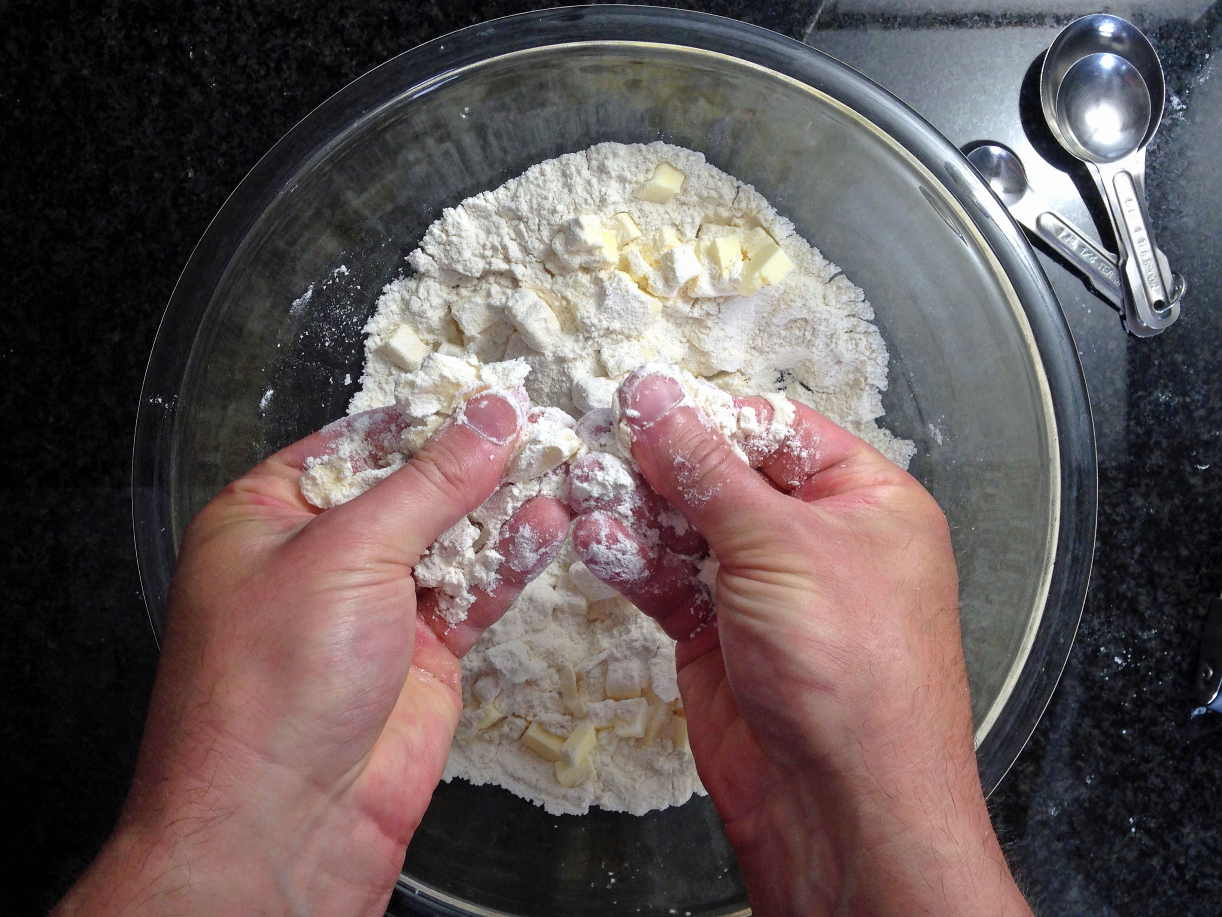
Along its longest axis, the metal measuring spoon at (1113, 143) measures one hundred eight millimetres.
